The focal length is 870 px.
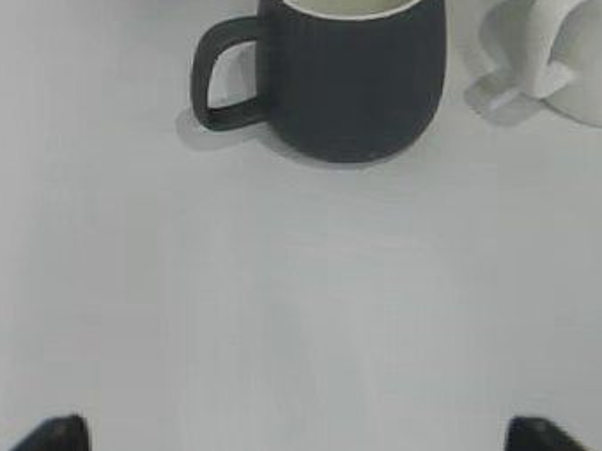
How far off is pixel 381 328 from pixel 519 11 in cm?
23.5

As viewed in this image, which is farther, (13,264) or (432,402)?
(13,264)

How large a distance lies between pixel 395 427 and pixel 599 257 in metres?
0.121

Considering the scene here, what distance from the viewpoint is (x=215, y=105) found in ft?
1.448

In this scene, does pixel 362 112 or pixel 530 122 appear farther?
pixel 530 122

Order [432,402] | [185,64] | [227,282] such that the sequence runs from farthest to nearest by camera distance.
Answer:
[185,64], [227,282], [432,402]

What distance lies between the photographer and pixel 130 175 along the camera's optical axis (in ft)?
1.344

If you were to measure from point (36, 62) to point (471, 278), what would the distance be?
0.864ft

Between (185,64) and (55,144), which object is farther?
(185,64)

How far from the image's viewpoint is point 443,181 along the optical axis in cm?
40.3

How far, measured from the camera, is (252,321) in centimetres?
35.1

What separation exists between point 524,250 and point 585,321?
0.136 ft

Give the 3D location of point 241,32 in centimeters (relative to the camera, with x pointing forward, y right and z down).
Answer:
(38.0, -2.6, -8.4)

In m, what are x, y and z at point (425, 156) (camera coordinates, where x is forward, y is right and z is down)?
(0.415, 0.059, -0.033)

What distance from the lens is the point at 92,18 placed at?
498mm

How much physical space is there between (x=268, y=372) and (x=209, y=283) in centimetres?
5.1

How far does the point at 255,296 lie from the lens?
1.180ft

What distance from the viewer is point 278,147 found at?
0.421 m

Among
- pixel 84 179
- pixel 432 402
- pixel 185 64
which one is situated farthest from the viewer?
pixel 185 64

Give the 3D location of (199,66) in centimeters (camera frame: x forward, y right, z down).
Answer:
(38.3, -4.5, -7.0)

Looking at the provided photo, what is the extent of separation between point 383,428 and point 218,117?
16.9 centimetres

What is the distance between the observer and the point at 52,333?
1.143ft

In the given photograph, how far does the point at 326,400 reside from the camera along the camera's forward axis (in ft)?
1.066
